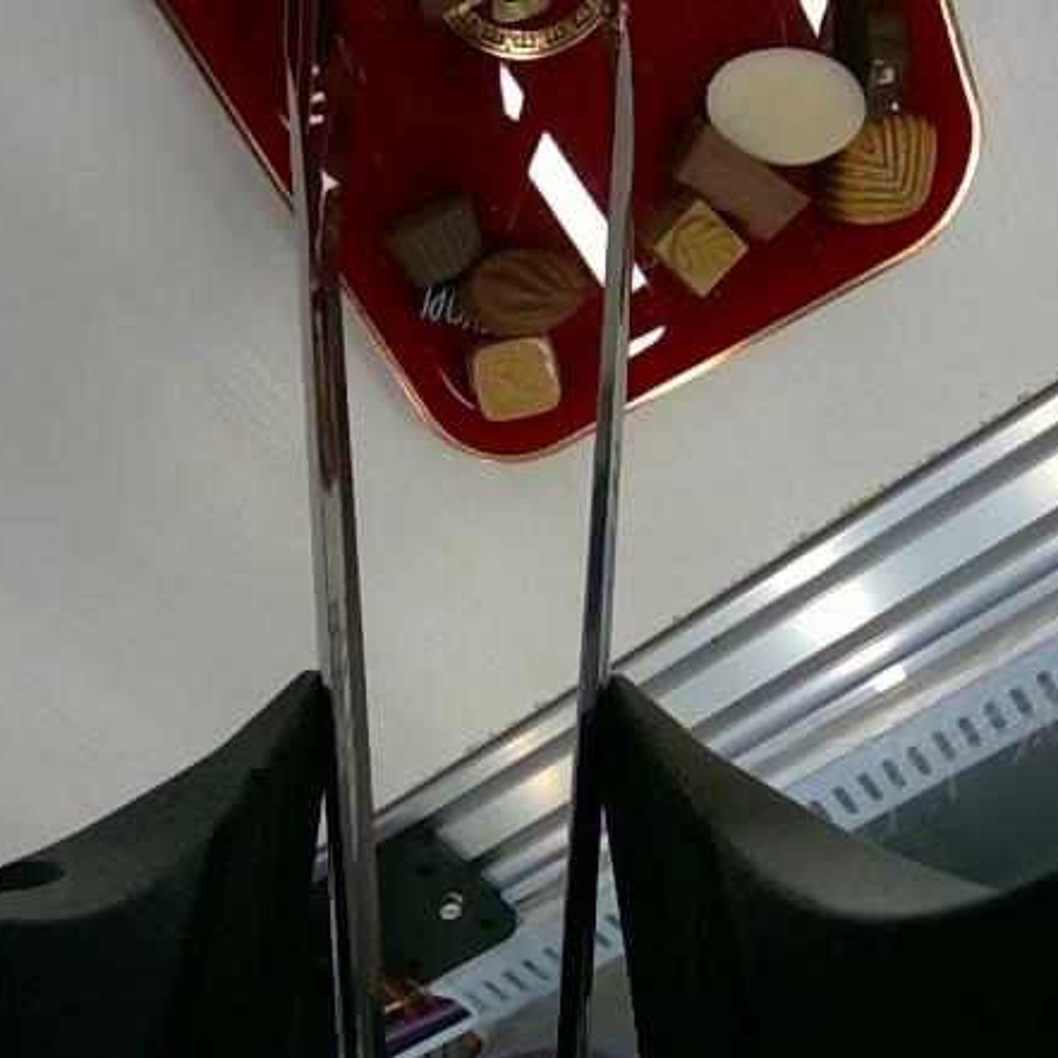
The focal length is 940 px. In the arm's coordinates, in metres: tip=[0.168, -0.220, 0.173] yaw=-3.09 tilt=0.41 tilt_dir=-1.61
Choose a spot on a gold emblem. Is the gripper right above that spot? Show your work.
Gold emblem: at (499, 41)
Where the gripper would land: (448, 425)
Offset right in the picture ≈ 0.015 m
Offset up in the picture ≈ 0.099 m
Picture right, in the arm's axes = (cos(yaw), sin(yaw)) = (cos(-3.09), sin(-3.09)) = (-0.999, -0.052)
Picture up, in the arm's axes = (-sin(yaw), cos(yaw)) = (0.052, -0.999)
Move = offset right × picture right + offset up × picture up = 0.015 × (-0.999, -0.052) + 0.099 × (0.052, -0.999) = (-0.010, -0.100) m
Target = tip + move = (0.168, -0.220) + (-0.010, -0.100) = (0.158, -0.320) m
Length of the move = √((-0.010)² + (-0.100)²) = 0.100 m
Lined up (within 0.02 m)? 0.100 ≥ 0.02, so no
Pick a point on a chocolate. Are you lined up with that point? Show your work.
Chocolate: at (520, 293)
Where the gripper would land: (448, 425)
Offset right in the picture ≈ 0.020 m
Offset up in the picture ≈ 0.038 m
Picture right, in the arm's axes = (cos(yaw), sin(yaw)) = (cos(-3.09), sin(-3.09)) = (-0.999, -0.052)
Picture up, in the arm's axes = (-sin(yaw), cos(yaw)) = (0.052, -0.999)
Move = offset right × picture right + offset up × picture up = 0.020 × (-0.999, -0.052) + 0.038 × (0.052, -0.999) = (-0.018, -0.039) m
Target = tip + move = (0.168, -0.220) + (-0.018, -0.039) = (0.150, -0.259) m
Length of the move = √((-0.018)² + (-0.039)²) = 0.043 m
Lined up (within 0.02 m)? 0.043 ≥ 0.02, so no
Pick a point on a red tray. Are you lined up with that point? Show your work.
Red tray: at (451, 118)
Where the gripper would land: (448, 425)
Offset right in the picture ≈ 0.002 m
Offset up in the picture ≈ 0.081 m
Picture right, in the arm's axes = (cos(yaw), sin(yaw)) = (cos(-3.09), sin(-3.09)) = (-0.999, -0.052)
Picture up, in the arm's axes = (-sin(yaw), cos(yaw)) = (0.052, -0.999)
Move = offset right × picture right + offset up × picture up = 0.002 × (-0.999, -0.052) + 0.081 × (0.052, -0.999) = (0.002, -0.081) m
Target = tip + move = (0.168, -0.220) + (0.002, -0.081) = (0.170, -0.301) m
Length of the move = √(0.002² + (-0.081)²) = 0.081 m
Lined up (within 0.02 m)? 0.081 ≥ 0.02, so no
